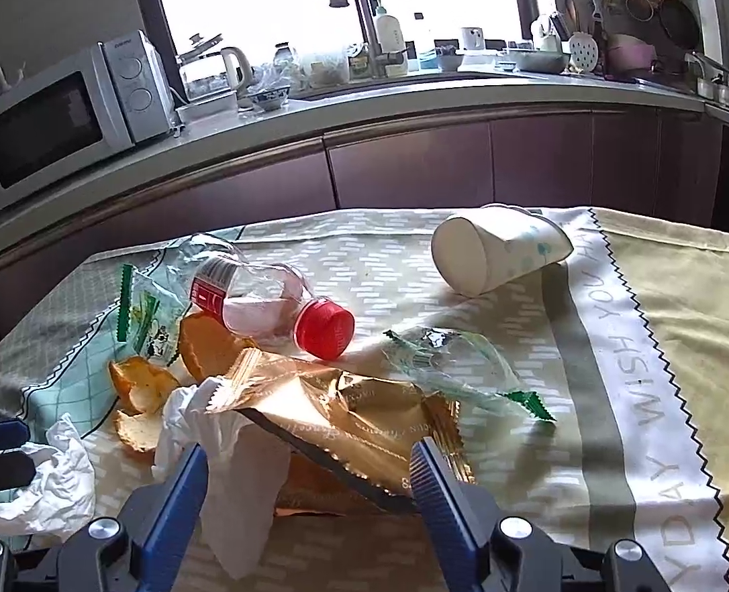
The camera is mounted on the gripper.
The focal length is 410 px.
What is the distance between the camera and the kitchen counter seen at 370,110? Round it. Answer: 66 cm
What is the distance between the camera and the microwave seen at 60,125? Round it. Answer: 62 cm
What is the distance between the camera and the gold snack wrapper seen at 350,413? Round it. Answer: 16 cm
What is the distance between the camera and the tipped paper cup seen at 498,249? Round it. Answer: 24 cm
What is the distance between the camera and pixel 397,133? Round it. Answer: 70 cm
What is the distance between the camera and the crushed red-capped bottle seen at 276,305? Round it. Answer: 24 cm
